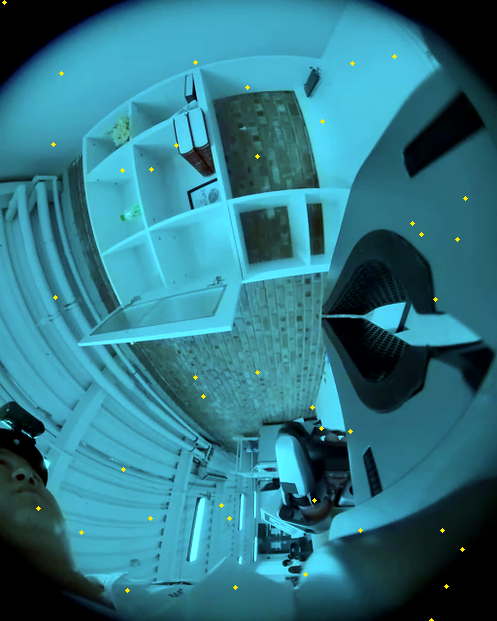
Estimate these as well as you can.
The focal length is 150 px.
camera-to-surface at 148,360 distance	1.28 meters
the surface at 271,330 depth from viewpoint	1.03 meters
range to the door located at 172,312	0.41 meters
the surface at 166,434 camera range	1.30 meters
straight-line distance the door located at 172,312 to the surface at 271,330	0.75 meters
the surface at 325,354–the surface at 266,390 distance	0.71 meters
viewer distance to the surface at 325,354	1.13 meters
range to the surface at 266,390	1.41 meters
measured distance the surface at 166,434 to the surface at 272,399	1.35 meters
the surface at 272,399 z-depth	1.49 meters
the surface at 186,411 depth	1.78 meters
